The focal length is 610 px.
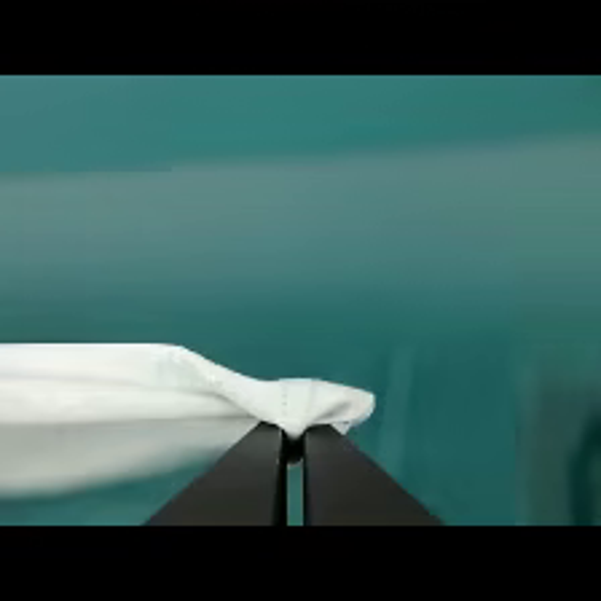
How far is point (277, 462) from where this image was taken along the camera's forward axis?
5.15 inches

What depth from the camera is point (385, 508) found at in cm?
10.8
